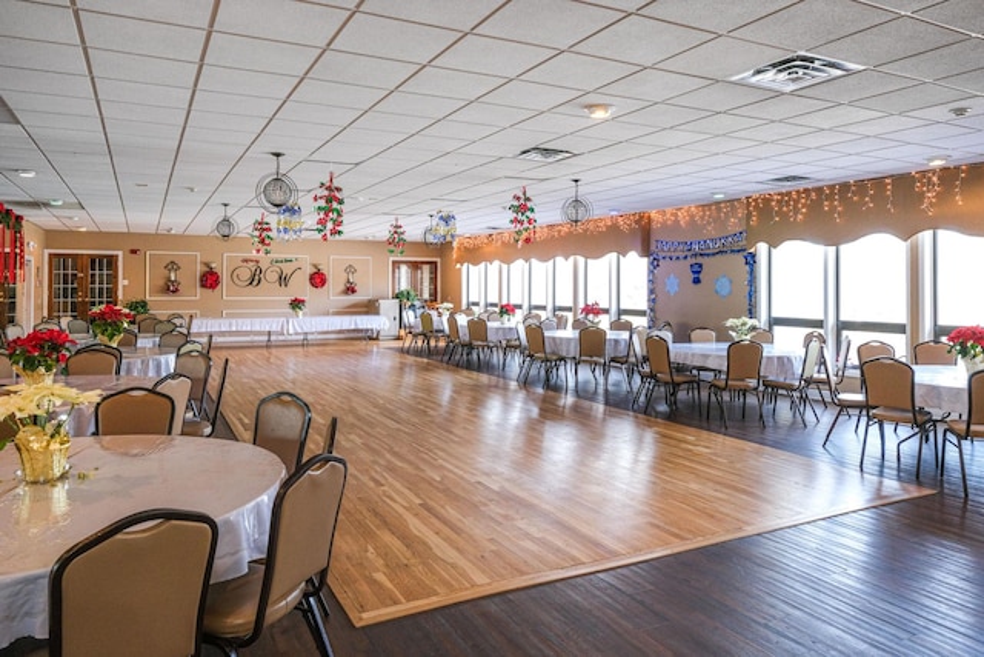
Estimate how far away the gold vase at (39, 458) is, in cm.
266.0
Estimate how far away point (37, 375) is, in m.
4.13
